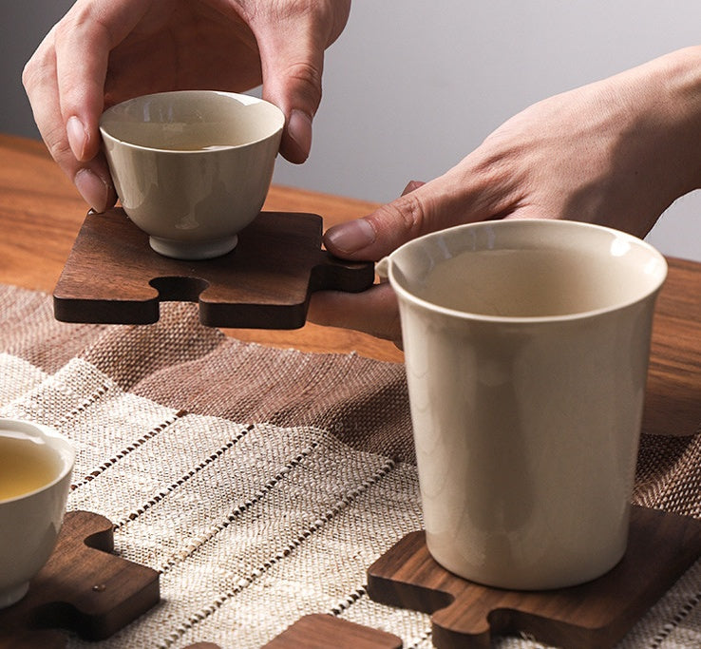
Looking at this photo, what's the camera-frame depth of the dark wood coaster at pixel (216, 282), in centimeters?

60.5 centimeters.

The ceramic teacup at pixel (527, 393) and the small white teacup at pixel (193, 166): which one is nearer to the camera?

The ceramic teacup.

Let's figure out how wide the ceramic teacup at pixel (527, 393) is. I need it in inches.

2.7 inches.

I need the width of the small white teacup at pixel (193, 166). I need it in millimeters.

59 millimeters.

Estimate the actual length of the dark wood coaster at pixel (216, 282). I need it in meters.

0.111 meters.

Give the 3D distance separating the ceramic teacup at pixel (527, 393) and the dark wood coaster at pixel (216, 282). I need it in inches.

6.1 inches.

